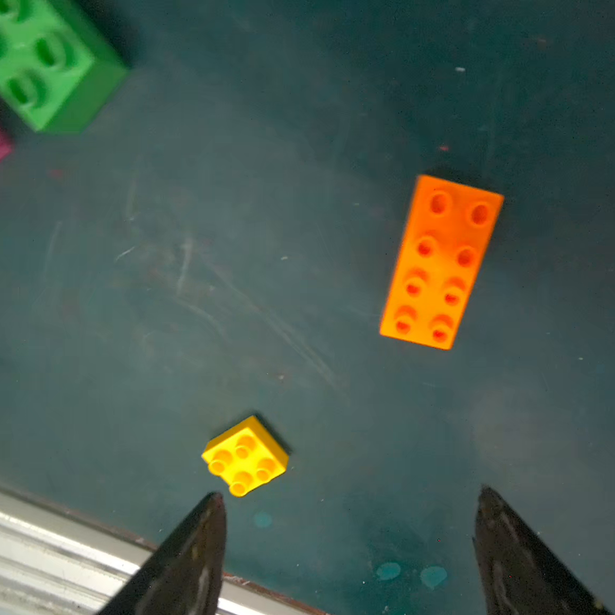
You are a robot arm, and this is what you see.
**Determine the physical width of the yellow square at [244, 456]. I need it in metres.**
approx. 0.037 m

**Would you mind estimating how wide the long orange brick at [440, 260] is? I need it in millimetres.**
approx. 32 mm

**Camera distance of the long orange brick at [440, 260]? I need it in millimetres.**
approx. 142 mm

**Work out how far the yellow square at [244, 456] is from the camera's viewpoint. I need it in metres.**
approx. 0.184 m

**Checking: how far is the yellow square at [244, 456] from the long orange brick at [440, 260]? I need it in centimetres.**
approx. 13.2 cm

